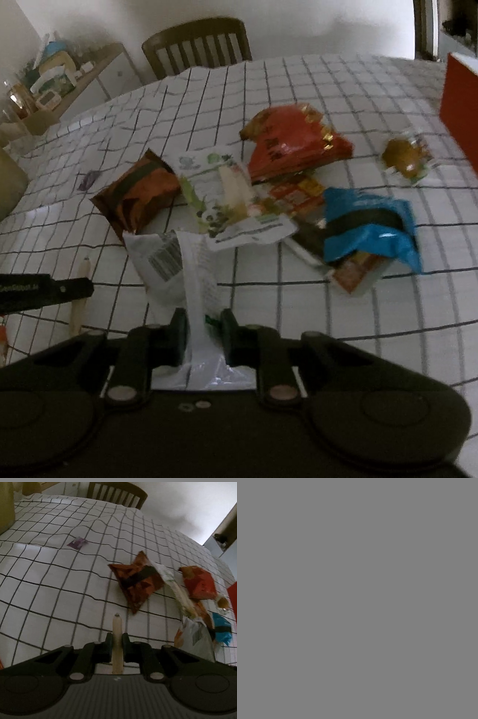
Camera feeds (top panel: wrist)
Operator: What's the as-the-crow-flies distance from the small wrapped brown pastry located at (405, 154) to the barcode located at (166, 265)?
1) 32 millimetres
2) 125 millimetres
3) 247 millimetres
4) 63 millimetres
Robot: 3)
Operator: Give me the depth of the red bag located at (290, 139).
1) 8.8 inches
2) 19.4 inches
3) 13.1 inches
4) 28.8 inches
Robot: 1)
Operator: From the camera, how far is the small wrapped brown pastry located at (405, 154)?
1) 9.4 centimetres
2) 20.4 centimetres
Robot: 2)
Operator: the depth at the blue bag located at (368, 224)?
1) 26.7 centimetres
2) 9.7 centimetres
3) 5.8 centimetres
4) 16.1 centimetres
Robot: 4)
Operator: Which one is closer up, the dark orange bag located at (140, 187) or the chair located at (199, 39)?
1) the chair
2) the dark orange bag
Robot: 2)
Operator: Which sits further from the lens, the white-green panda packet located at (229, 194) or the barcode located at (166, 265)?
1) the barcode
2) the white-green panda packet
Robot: 2)
